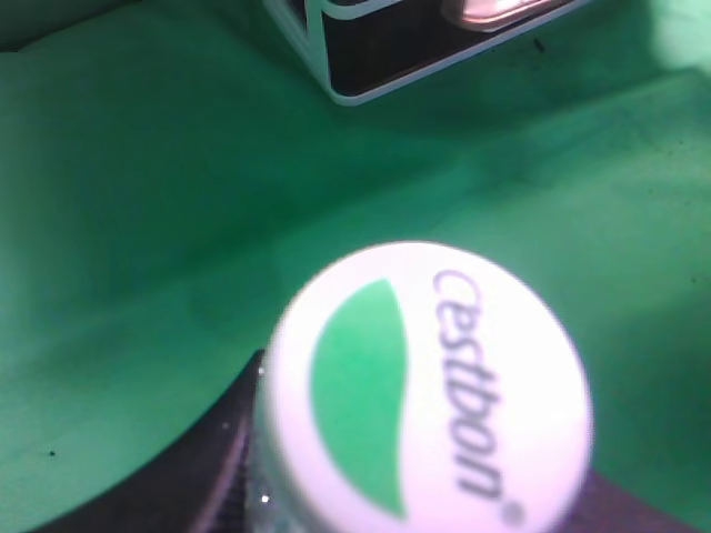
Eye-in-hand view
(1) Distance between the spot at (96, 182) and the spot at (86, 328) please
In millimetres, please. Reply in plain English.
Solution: Approximately 127 mm.
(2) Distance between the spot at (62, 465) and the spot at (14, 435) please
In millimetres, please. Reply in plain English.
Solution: Approximately 40 mm.
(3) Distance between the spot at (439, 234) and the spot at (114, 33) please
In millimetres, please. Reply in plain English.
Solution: Approximately 374 mm.
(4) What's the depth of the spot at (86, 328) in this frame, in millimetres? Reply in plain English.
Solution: About 393 mm.
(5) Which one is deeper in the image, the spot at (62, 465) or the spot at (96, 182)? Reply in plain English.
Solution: That would be the spot at (96, 182).
